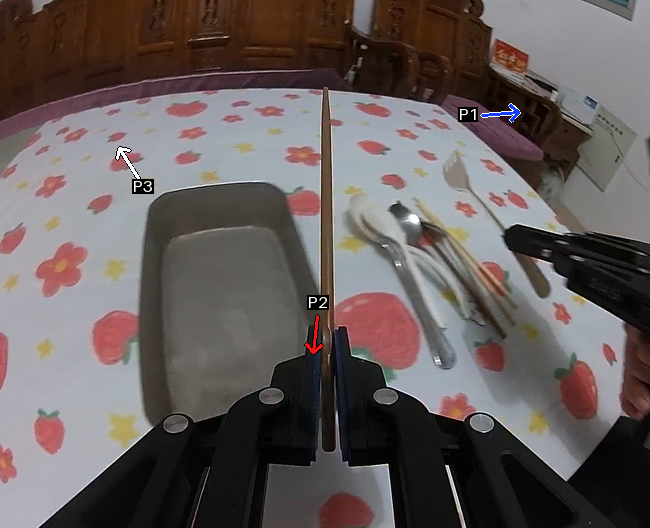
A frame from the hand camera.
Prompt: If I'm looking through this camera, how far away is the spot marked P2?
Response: 10.3 cm.

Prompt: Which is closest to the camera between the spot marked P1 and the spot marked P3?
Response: The spot marked P3.

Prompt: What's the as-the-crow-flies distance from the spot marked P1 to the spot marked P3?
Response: 155.6 cm.

